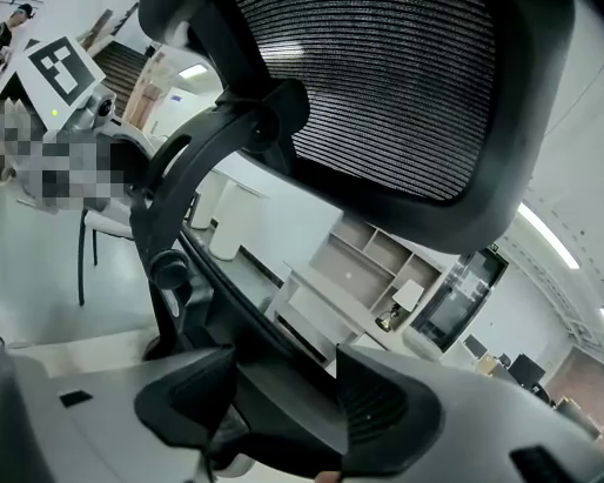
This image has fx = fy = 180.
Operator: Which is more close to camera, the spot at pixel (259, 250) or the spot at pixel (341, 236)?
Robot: spot at pixel (341, 236)
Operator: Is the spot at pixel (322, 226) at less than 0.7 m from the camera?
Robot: Nope
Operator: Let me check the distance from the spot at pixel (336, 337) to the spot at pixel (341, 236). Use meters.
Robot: 0.85
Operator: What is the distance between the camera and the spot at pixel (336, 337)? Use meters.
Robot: 1.36
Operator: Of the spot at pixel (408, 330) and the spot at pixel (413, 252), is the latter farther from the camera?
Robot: Nope
